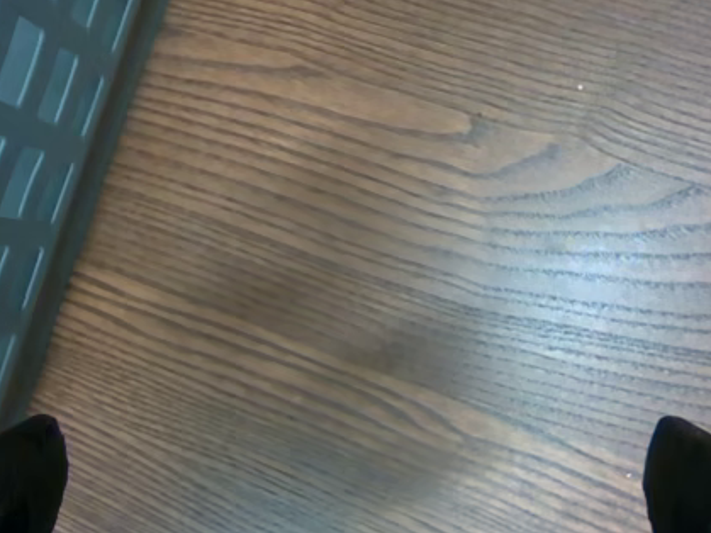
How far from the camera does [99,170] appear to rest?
256 millimetres

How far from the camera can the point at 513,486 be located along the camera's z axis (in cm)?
24.3

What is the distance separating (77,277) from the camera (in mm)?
264

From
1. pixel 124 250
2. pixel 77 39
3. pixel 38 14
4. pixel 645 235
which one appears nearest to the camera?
pixel 38 14

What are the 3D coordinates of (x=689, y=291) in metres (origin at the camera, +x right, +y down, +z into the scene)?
(0.145, 0.011, 0.239)

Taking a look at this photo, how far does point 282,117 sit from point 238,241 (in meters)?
0.062

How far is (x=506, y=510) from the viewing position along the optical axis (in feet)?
0.797

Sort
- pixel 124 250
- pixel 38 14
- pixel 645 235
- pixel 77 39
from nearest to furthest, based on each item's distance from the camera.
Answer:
pixel 38 14
pixel 77 39
pixel 645 235
pixel 124 250

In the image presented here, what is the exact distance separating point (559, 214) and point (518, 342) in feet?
0.194

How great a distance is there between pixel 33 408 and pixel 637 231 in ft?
0.958

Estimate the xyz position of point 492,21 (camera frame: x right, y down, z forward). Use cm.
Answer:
(6.3, -11.3, 25.1)

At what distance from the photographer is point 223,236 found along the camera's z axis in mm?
258

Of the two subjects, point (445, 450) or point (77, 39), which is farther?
point (445, 450)

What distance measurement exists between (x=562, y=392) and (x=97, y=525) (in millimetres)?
223

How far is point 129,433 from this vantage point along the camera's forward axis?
0.259 metres

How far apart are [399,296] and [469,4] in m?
0.139

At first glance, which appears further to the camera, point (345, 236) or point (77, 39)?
point (345, 236)

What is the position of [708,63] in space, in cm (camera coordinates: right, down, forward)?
(15.6, -9.0, 24.2)

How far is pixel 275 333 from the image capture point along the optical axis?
254 mm

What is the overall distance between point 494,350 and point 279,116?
0.478 ft

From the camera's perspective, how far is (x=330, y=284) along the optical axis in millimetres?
253

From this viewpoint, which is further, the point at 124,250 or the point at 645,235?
the point at 124,250

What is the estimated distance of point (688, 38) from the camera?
9.56 inches
